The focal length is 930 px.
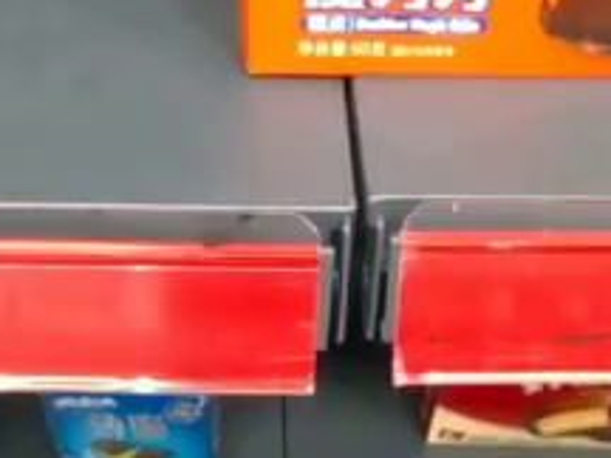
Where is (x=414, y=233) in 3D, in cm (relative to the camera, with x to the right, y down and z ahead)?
(2.6, 0.1, 22.8)

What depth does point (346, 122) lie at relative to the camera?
0.828ft

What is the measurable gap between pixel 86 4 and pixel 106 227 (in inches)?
3.57

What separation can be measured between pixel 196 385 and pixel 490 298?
78mm

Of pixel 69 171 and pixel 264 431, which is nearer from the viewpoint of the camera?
pixel 69 171

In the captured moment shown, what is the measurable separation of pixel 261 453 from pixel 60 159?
0.43 metres

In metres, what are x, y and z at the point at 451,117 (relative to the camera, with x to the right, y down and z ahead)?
(0.038, -0.029, 0.253)

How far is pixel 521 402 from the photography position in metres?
0.61

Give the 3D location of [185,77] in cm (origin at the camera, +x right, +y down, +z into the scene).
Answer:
(-3.4, -4.2, 26.2)

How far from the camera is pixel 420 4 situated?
0.810 ft

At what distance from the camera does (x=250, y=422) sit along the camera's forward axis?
0.65 metres

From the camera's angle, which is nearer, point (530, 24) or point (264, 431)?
point (530, 24)

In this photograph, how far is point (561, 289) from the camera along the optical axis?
23.1 cm

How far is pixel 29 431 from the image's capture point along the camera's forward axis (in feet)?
2.04

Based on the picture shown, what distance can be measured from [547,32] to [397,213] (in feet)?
0.22

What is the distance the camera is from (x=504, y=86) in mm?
262

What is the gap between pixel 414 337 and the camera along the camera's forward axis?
23.4 cm

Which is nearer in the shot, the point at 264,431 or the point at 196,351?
the point at 196,351

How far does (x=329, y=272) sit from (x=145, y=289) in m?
0.04

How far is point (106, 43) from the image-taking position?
0.27 meters

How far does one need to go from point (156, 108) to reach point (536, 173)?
0.327 feet
